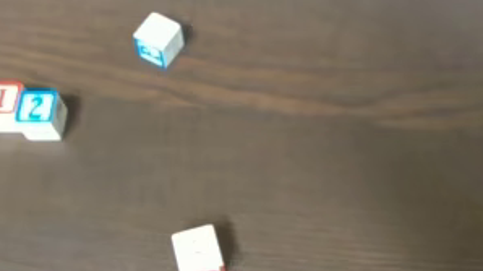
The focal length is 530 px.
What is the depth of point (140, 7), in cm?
49.7
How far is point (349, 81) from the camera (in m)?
0.455
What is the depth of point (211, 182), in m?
0.415
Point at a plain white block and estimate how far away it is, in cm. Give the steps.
Position in the image: (196, 244)
Endpoints: (177, 260), (220, 249)
Span in pixels = √((220 - 177)² + (260 - 249)²) = 44 px
Real span ≈ 3.0 cm
Depth = focal length × real span / span in pixels = 530 × 3.0 / 44 = 36.1 cm
